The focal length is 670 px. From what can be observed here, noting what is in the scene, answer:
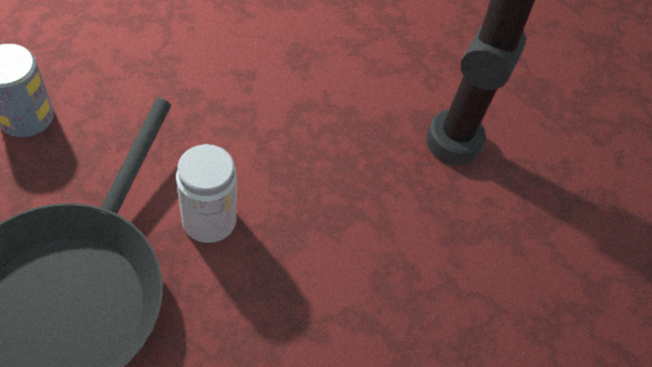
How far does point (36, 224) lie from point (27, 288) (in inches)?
3.05

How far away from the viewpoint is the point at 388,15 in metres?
1.122

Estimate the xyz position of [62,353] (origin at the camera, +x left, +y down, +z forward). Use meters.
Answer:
(0.299, 0.192, 0.751)

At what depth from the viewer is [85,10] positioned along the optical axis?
1052 millimetres

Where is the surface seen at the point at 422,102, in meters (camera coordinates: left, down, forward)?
(-0.146, -0.123, 1.025)

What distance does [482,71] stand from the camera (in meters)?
0.818

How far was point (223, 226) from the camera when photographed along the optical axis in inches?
32.54

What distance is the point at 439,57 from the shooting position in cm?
108.1

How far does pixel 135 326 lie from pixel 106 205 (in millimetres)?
152

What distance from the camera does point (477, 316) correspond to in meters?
0.841

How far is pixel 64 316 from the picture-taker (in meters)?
0.774

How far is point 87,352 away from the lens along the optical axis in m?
0.755
